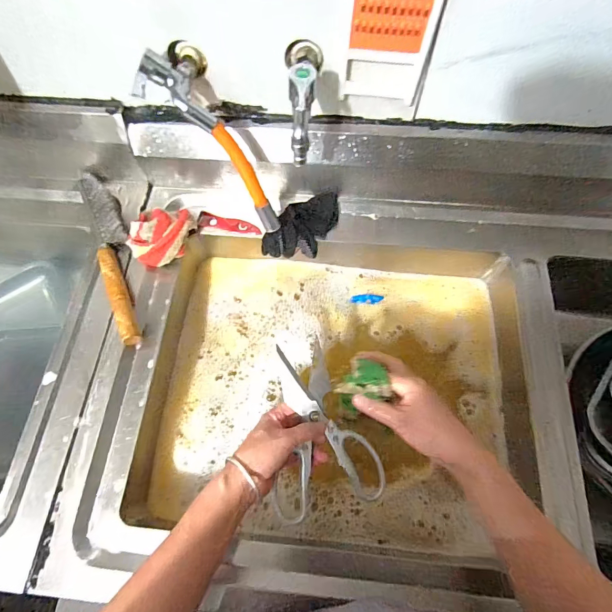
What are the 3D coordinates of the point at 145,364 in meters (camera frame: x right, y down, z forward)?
(-0.222, 0.081, 0.522)

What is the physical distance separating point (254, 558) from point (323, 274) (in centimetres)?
44.0

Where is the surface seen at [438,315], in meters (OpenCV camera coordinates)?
(0.228, 0.017, 0.646)

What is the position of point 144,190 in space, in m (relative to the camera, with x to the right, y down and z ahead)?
(-0.282, -0.202, 0.660)

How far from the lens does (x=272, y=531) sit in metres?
0.515

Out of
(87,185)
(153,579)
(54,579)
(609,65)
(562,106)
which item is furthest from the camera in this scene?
(562,106)

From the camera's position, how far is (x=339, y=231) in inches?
24.13

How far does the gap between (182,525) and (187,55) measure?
54.6 cm

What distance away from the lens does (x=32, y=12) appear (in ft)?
1.714

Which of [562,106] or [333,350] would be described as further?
[562,106]

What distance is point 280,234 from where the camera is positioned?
23.27 inches

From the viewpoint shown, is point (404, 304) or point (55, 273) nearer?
point (404, 304)

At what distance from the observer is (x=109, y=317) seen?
1.772ft

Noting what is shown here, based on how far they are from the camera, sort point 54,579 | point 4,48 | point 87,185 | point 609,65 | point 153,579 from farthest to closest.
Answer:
point 609,65, point 87,185, point 4,48, point 54,579, point 153,579

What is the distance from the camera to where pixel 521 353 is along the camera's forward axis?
0.527 meters

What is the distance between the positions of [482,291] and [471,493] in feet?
1.254

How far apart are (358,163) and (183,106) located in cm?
24.9

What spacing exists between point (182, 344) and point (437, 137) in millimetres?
498

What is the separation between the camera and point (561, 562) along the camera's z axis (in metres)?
0.334

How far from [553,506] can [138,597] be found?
0.458 metres

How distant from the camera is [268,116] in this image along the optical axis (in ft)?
1.775

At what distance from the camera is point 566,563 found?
0.333m
